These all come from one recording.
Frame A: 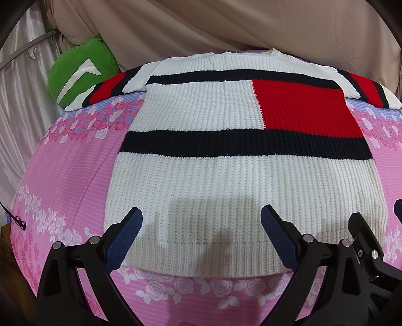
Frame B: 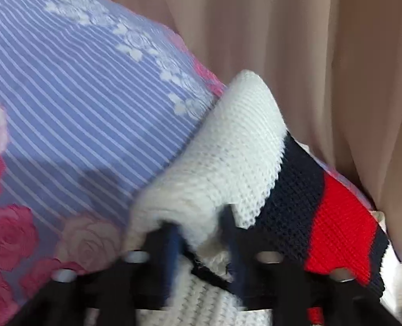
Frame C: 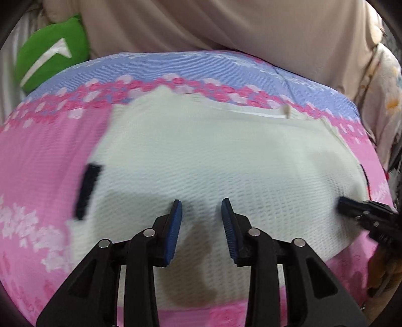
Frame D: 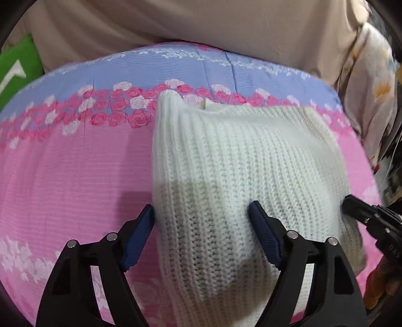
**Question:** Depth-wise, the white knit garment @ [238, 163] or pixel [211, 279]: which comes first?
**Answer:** Between the white knit garment @ [238, 163] and pixel [211, 279], the one that comes first in depth is pixel [211, 279].

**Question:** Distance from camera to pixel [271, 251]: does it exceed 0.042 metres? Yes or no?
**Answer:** Yes.

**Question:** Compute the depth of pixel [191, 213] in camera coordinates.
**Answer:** From the viewpoint of this photo, pixel [191, 213] is 0.100 metres away.

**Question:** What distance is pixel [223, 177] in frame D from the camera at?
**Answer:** Pixel [223, 177] in frame D has a depth from the camera of 0.111 metres.

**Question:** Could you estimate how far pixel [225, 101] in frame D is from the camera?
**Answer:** The distance from the camera to pixel [225, 101] in frame D is 0.264 metres.

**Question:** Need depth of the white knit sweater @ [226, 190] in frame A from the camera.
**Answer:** The depth at the white knit sweater @ [226, 190] in frame A is 0.183 metres.

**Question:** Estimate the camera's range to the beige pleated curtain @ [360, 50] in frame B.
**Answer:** The beige pleated curtain @ [360, 50] in frame B is at a depth of 0.222 metres.

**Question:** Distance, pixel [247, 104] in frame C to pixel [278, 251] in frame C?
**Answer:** The Euclidean distance from pixel [247, 104] in frame C to pixel [278, 251] in frame C measures 0.281 metres.

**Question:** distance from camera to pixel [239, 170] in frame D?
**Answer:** Pixel [239, 170] in frame D is at a depth of 0.116 metres.

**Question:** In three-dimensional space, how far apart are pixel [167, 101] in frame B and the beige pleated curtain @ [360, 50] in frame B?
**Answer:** The segment joining pixel [167, 101] in frame B and the beige pleated curtain @ [360, 50] in frame B has a length of 0.236 metres.

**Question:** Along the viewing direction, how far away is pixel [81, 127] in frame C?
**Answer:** Pixel [81, 127] in frame C is at a depth of 0.201 metres.

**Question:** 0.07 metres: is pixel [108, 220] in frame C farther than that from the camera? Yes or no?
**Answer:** Yes.

